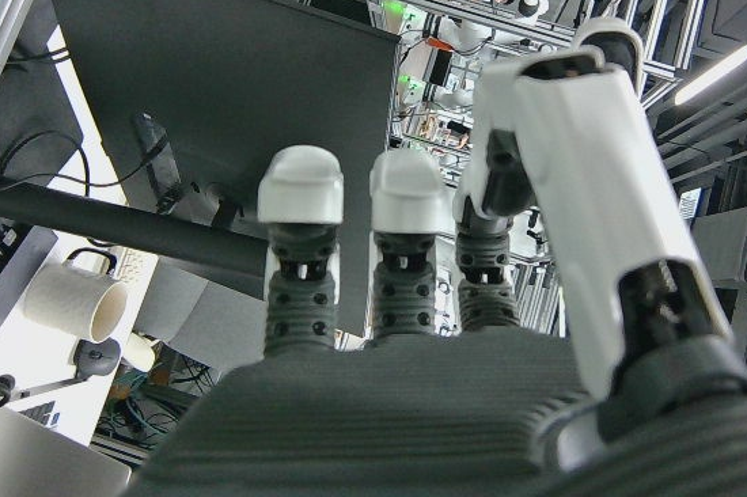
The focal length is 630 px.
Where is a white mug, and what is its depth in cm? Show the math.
Pixel: (68, 299)
Edge pixels: (36, 274), (125, 307)
Size in the image = sqrt((125 - 36)^2 + (307 - 274)^2) = 95 px
Real size ≈ 12.5 cm
Depth = focal length * real size / size in the image = 630 * 12.5 / 95 = 82.9 cm
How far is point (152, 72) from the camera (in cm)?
57.0
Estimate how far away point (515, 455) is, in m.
0.09
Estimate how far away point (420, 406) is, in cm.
10.4
